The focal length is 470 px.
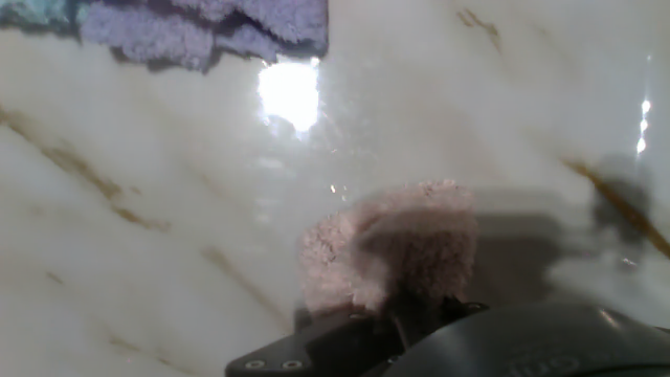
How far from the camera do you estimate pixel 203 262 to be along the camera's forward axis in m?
0.227

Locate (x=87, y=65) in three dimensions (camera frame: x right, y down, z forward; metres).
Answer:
(-0.118, -0.058, 0.220)

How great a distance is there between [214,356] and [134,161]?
0.100 metres

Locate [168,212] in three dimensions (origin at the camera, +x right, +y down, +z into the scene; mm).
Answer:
(-82, 10, 225)

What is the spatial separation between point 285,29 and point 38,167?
0.134m

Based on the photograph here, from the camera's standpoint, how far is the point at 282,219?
22.6 cm

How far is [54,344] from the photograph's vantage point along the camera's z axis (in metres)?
0.228

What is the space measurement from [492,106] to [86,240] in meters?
0.202

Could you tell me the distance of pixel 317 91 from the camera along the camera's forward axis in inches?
8.74

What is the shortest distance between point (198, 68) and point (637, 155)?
209 millimetres

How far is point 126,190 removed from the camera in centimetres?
22.4

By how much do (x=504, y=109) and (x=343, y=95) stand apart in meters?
0.076

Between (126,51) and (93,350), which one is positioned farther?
(93,350)

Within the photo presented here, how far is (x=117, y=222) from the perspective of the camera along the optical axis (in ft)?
0.738

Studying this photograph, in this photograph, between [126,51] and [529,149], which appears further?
[529,149]

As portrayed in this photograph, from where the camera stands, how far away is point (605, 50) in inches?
8.72

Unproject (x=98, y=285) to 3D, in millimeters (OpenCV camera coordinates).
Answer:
(-116, 45, 227)

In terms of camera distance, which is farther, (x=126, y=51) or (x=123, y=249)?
(x=123, y=249)

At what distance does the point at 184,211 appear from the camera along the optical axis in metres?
0.225

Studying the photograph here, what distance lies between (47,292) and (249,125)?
0.412 ft

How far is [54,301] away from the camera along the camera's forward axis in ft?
0.745
